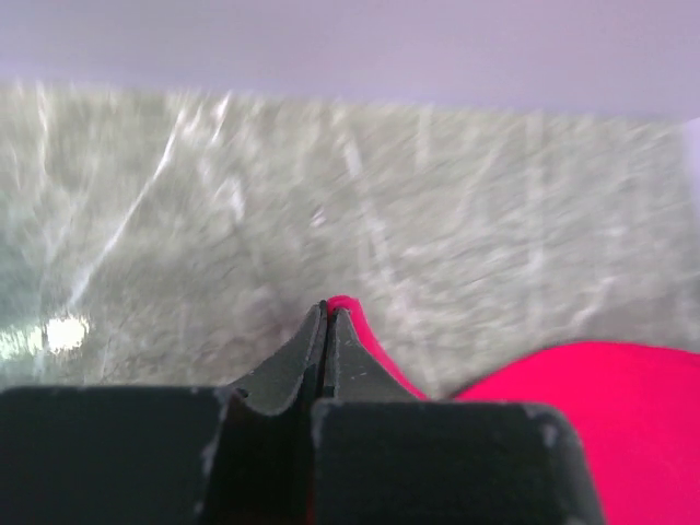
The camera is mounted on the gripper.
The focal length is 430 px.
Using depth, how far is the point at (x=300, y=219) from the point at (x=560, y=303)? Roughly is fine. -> roughly 298 mm
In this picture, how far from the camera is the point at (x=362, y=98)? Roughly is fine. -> roughly 350 mm
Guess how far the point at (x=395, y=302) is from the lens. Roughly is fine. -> roughly 345 mm
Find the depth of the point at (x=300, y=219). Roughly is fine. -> roughly 312 mm
